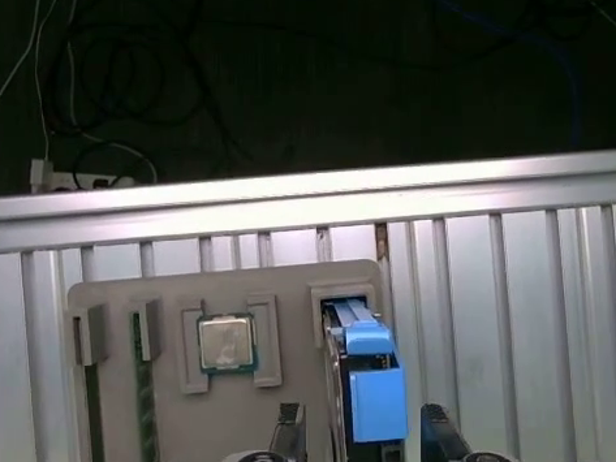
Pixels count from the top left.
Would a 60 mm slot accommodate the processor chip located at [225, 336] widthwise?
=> Yes
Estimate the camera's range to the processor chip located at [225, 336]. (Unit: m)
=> 0.326
